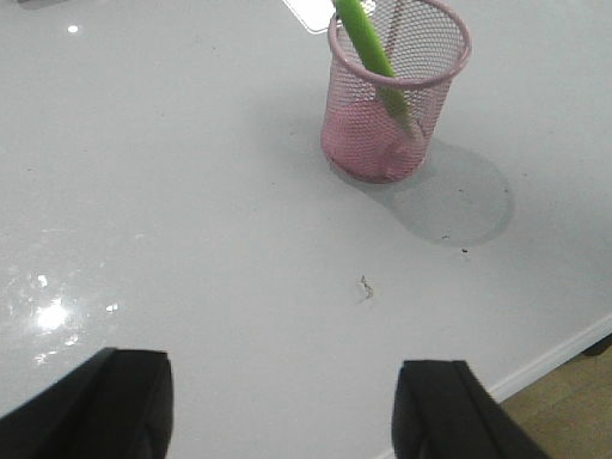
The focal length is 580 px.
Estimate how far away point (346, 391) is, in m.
0.35
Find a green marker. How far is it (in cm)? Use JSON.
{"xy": [363, 36], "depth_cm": 37.3}
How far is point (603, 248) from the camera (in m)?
0.41
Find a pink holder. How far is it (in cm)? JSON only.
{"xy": [424, 38], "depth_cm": 40.2}
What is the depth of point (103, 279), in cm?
38.8
